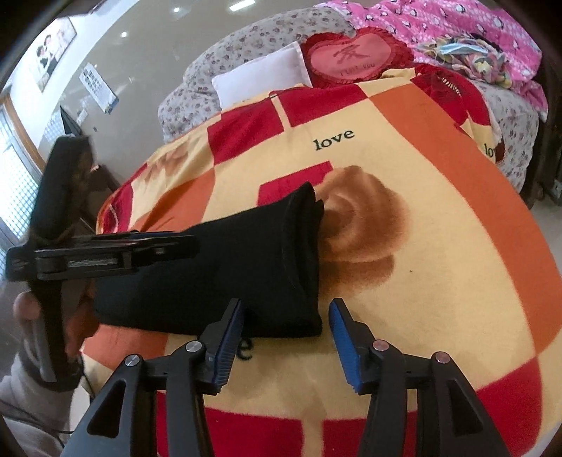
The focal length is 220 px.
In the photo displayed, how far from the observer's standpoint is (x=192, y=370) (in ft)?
0.21

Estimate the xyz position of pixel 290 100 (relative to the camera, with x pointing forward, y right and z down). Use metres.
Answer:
(0.282, 0.012, -0.233)

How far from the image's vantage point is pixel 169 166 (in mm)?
367

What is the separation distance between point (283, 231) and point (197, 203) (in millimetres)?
209

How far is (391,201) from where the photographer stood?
0.15 m

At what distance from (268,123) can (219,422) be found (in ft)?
1.20

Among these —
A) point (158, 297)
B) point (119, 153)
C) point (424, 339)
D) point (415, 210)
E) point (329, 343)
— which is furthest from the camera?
point (119, 153)

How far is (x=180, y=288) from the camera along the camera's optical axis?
6.66 inches

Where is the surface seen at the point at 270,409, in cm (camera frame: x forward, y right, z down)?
(10.2, -0.7, 9.4)

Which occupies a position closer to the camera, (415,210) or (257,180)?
(415,210)

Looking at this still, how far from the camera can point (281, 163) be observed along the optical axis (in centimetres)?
26.3

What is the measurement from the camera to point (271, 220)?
15.8cm

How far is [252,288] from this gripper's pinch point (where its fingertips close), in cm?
2.5

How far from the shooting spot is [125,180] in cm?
145.5

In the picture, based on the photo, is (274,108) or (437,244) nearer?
(437,244)

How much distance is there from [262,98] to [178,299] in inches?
20.86

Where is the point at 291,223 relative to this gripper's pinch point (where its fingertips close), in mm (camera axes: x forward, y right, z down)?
(16, 5, -54)

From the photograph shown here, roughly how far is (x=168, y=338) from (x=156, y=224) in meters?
0.24

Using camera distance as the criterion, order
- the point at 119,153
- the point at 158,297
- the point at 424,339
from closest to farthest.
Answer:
the point at 424,339 < the point at 158,297 < the point at 119,153

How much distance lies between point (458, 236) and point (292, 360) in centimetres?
13.4

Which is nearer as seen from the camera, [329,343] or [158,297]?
[329,343]

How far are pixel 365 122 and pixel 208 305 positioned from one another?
0.27 m

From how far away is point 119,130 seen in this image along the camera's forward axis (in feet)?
3.62

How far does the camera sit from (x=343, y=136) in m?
0.24

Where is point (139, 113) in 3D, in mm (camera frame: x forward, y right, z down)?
(1028, -979, -938)

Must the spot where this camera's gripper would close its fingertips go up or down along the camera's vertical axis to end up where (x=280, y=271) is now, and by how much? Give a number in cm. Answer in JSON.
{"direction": "up", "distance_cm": 2.3}

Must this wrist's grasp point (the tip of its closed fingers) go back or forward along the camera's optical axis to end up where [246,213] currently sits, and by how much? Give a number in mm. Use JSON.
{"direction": "forward", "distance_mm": 49}
